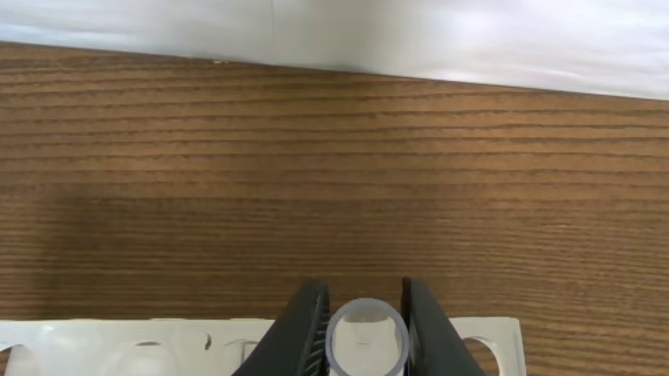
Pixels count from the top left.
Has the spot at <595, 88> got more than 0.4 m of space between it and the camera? no
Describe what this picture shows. A dark gripper holds a round, translucent object above a white holder with holes on a brown wood-grain surface, with a white sheet-like material along the far side.
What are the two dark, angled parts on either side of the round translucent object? Gripper fingers
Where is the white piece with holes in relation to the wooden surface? The white piece with holes is on the wooden surface.
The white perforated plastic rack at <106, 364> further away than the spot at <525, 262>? no
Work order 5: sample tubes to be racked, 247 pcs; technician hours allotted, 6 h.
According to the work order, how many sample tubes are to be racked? 247 pcs
